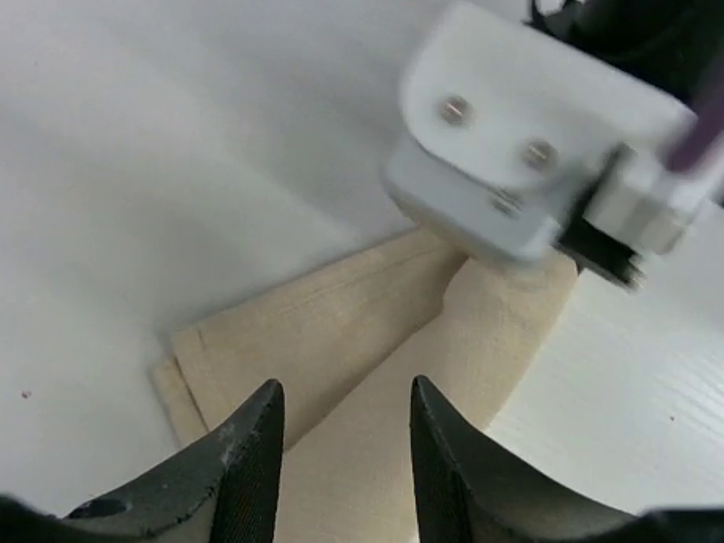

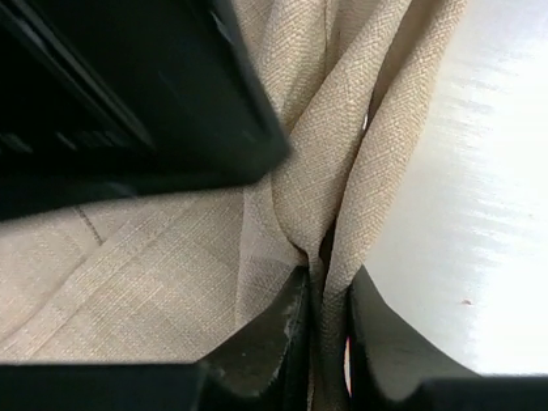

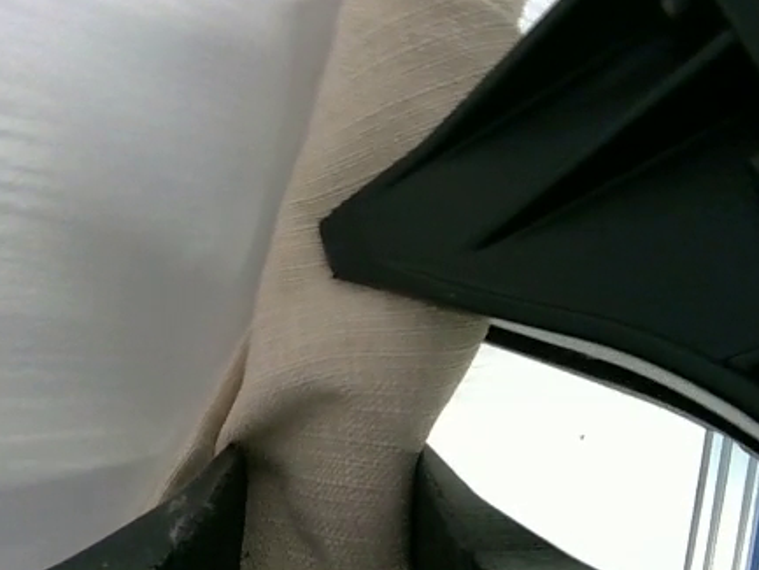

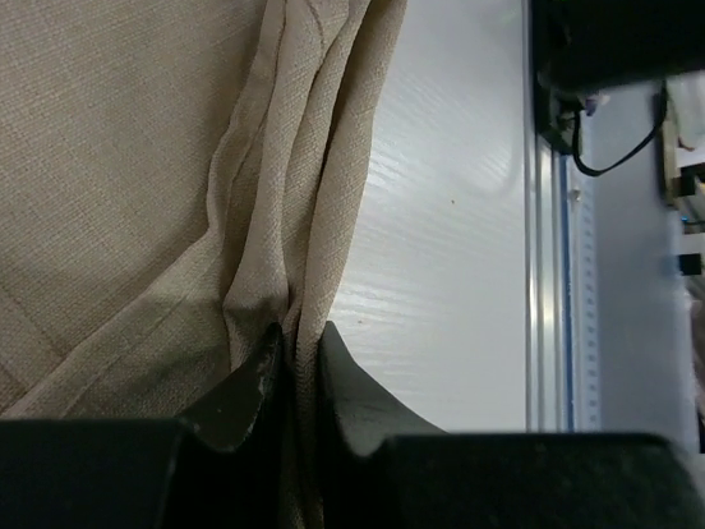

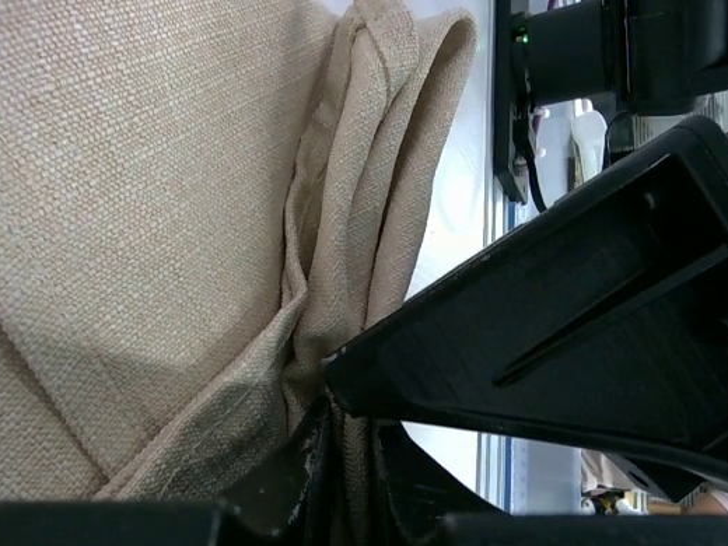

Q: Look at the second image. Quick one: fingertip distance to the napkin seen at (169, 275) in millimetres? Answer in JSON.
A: {"result_mm": 54}
